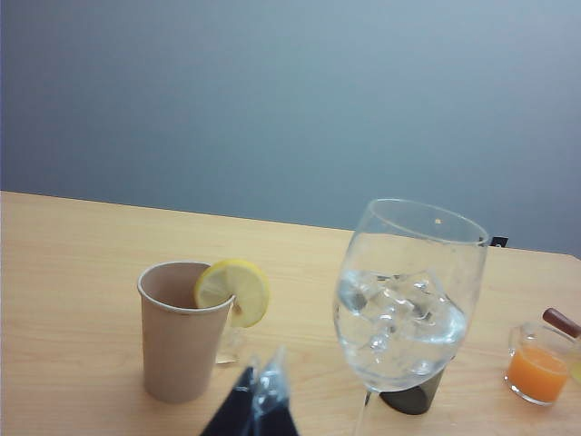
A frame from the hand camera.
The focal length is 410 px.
Prompt: Tell me how far into the scene the point at 458,396 sits, measured from the camera. I need it in centimetres.
Response: 40.1 centimeters

Prompt: Now find how far the point at 505,312 is from the point at 543,289. I need it in centimetres.
Response: 16.4 centimeters

Prompt: Tell me the distance from the viewpoint to the point at 505,312. I need it in centimetres.
Response: 59.2 centimeters

Prompt: Distance between the point at 408,163 and the point at 507,383 please
I need it in centimetres.
Response: 152.4 centimeters

Prompt: The point at 59,154 or the point at 497,119: which one is farther away from the camera?
Response: The point at 497,119

Prompt: The point at 408,163 is how far from the camera? I need it in centimetres.
Response: 187.0 centimeters

Prompt: Which is farther away in this picture, the point at 543,289 or the point at 507,383?
Response: The point at 543,289

Prompt: How much is the distance from the point at 59,154 to the point at 458,396? I need it in centimetres.
Response: 165.8 centimeters

